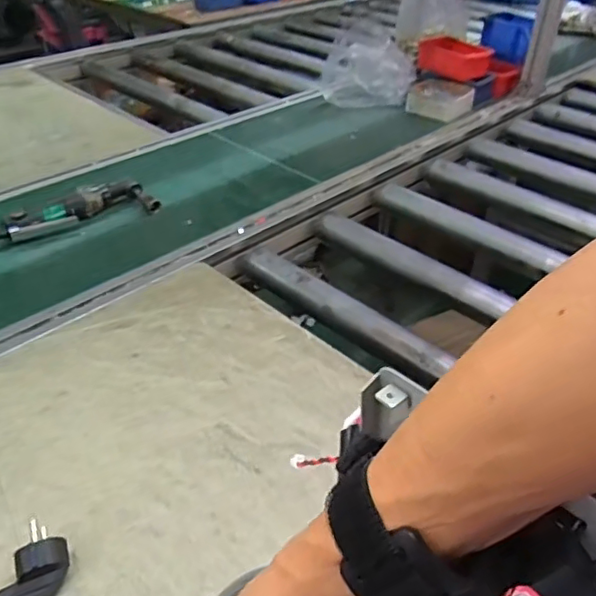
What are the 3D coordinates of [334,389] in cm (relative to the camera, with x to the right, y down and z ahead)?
(3.8, 9.4, 60.0)

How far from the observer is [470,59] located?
4.218 feet

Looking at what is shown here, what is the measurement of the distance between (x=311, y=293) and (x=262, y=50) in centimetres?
124.9

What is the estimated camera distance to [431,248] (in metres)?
0.981

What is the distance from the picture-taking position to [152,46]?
5.785ft

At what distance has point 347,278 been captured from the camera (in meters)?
2.018

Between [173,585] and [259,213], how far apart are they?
1.829 feet

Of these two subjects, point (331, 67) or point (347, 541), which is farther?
point (331, 67)

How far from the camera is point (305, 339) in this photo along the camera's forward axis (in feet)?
2.179

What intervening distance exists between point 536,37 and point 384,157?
1.792 ft

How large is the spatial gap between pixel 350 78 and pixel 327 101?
0.087 metres

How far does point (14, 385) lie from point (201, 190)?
0.471 m

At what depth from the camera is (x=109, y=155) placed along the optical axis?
3.559 ft

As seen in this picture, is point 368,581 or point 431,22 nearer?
point 368,581

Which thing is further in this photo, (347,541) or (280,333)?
(280,333)

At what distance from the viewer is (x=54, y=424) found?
0.559m

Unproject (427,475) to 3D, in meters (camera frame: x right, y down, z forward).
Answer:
(0.041, 0.057, 0.187)

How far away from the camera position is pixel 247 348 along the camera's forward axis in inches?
25.50

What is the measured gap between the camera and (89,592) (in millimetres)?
434

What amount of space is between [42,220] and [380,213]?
0.539 meters

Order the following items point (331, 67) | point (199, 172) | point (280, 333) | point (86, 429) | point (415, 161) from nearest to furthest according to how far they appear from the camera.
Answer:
1. point (86, 429)
2. point (280, 333)
3. point (199, 172)
4. point (415, 161)
5. point (331, 67)

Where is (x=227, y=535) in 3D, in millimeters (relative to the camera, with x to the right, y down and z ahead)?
(-57, 193, 475)

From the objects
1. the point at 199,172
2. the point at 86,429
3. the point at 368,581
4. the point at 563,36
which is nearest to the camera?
the point at 368,581
